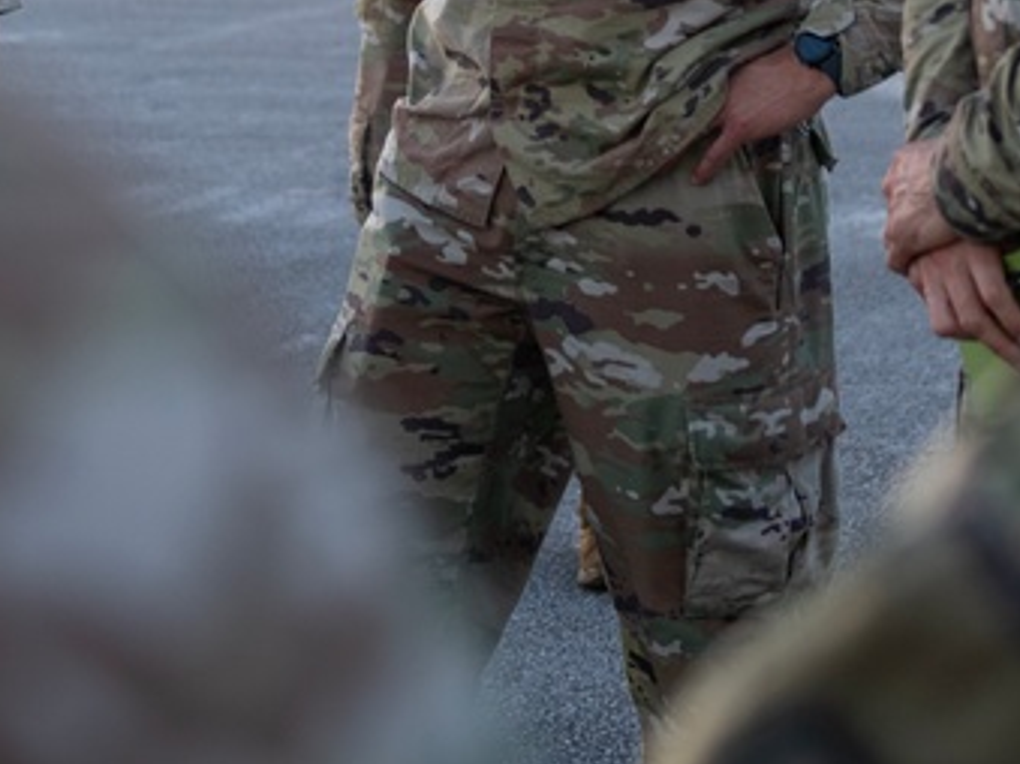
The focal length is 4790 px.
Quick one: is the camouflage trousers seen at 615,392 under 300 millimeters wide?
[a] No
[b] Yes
[a]
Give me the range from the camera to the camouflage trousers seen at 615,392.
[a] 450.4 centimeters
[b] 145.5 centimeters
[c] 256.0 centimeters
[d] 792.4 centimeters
[a]
